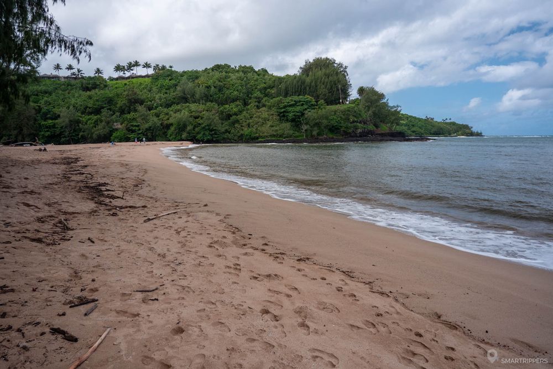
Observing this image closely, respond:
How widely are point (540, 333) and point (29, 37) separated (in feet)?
47.9

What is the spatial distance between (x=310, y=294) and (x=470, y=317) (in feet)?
6.17

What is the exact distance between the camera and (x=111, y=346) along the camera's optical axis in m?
2.22

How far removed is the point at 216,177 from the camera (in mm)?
15367

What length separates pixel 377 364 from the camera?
2395mm

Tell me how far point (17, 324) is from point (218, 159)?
27143 millimetres

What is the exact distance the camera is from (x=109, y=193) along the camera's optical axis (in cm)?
843

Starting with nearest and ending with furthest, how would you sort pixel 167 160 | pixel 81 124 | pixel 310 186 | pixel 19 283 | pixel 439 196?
1. pixel 19 283
2. pixel 439 196
3. pixel 310 186
4. pixel 167 160
5. pixel 81 124

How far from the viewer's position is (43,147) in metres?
29.6

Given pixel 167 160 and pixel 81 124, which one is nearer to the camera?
pixel 167 160

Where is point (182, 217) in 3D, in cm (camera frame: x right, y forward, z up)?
(-224, 659, -77)

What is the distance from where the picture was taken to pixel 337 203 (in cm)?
997

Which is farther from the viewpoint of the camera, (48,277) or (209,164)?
(209,164)

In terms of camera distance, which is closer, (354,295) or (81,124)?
(354,295)

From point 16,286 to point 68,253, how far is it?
1.11 m

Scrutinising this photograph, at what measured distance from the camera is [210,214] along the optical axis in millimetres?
7074

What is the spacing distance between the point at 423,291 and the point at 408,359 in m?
1.56

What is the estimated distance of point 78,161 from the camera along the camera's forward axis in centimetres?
1661

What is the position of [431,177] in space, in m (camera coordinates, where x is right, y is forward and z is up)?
(8.86, 15.84, 0.38)

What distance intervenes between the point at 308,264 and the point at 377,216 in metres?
4.63

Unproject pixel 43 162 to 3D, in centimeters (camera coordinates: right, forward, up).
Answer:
(-1135, 1351, 105)

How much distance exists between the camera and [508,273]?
4594mm

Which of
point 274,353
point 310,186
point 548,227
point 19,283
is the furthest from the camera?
point 310,186
